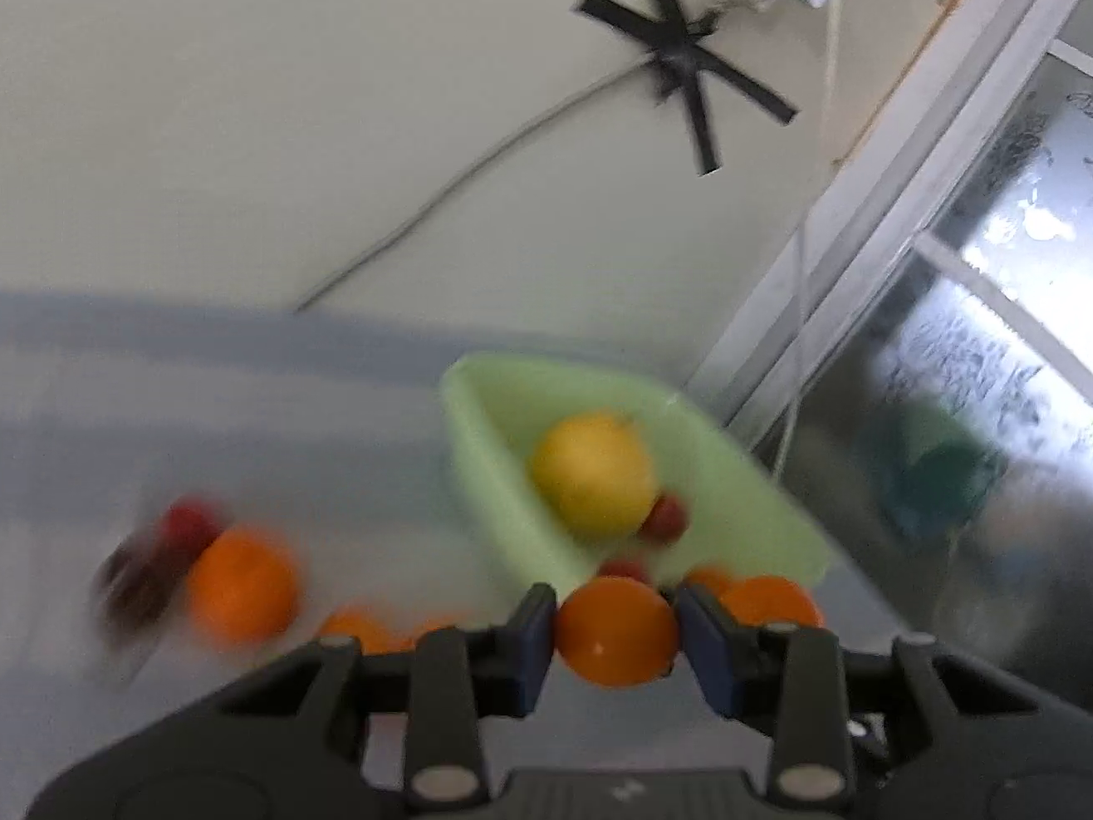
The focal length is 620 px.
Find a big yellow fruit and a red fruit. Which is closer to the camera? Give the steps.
Big yellow fruit: at (592, 470), depth ~ 28.1 cm
Red fruit: at (670, 519), depth ~ 32.2 cm
Depths: 28.1 < 32.2
Closer: big yellow fruit
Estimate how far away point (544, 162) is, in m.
0.383
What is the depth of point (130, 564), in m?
0.142
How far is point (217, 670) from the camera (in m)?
0.158
